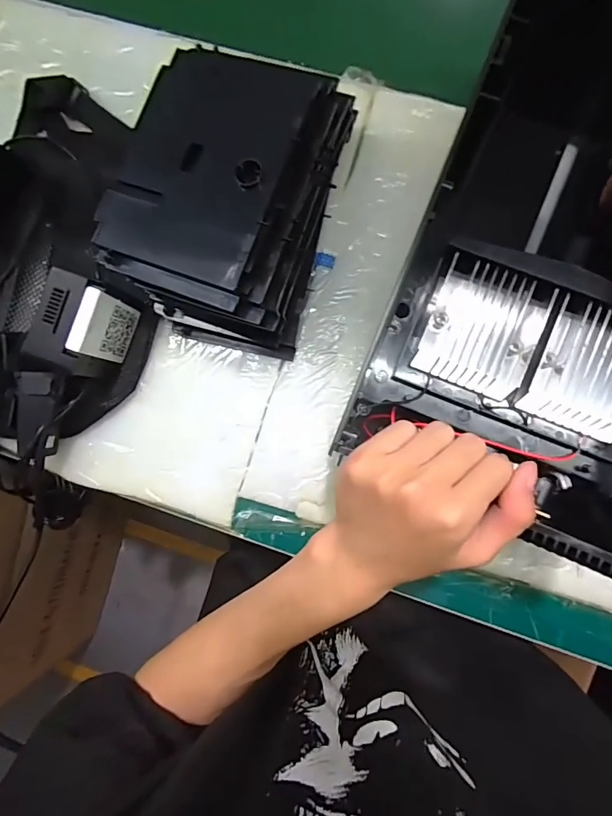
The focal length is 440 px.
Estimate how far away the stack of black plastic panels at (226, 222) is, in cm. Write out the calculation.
Edge pixels: (275, 63), (202, 335)
True span ≈ 23.0 cm
Apparent span = √((275 − 202)² + (335 − 63)²) = 282 px
Depth = focal length × true span ÷ apparent span = 440 × 23.0 ÷ 282 = 35.9 cm
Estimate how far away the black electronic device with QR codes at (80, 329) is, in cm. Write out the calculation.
Edge pixels: (36, 310), (130, 345)
True span ≈ 8.5 cm
Apparent span = √((130 − 36)² + (345 − 310)²) = 100 px
Depth = focal length × true span ÷ apparent span = 440 × 8.5 ÷ 100 = 37.4 cm
